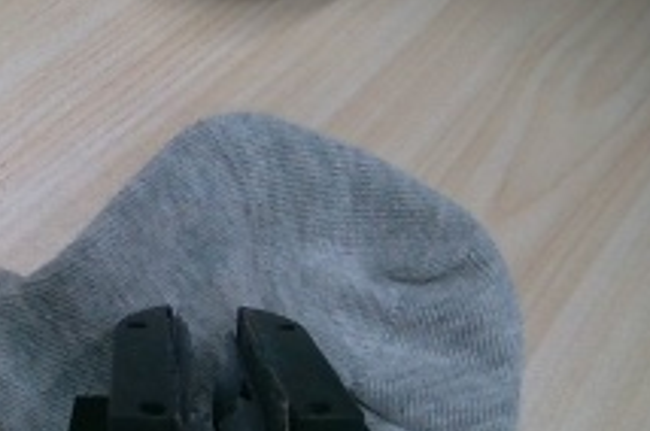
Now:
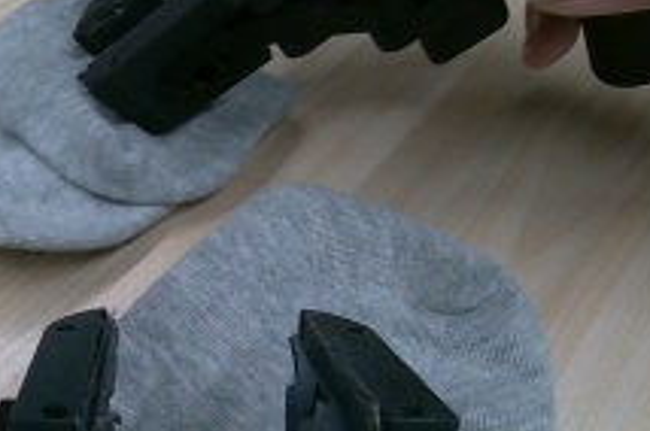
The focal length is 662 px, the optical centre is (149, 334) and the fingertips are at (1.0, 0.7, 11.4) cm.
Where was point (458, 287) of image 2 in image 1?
[422, 249]
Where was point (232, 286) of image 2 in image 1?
[151, 253]
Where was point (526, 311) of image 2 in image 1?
[499, 283]
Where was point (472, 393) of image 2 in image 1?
[420, 384]
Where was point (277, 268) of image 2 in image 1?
[202, 227]
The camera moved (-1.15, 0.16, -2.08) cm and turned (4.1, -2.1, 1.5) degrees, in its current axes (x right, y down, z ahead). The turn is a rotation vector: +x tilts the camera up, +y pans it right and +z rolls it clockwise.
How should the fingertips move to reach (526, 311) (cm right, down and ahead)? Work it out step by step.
Match in image 1: (499, 283)
Lens distortion: small
Corrected for the turn = (499, 283) rotated by (-4.1, 2.1, -1.5) degrees = (529, 320)
Shift in y = 320 − 311 = 9 px, too small to triangulate
Depth ≈ 14.3 cm
Right of the camera = (x − centre x) × depth ÷ focal length = (526 − 149) × 14.3 ÷ 662 = 8.1 cm
Down from the camera = (y − centre y) × depth ÷ focal length = (311 − 334) × 14.3 ÷ 662 = -0.5 cm
Offset = (right, down, depth) − fingertips = (8.1, -0.5, 14.3) − (1.0, 0.7, 11.4) = (7.1, -1.2, 2.9) cm
Is that point where the fingertips would close? no
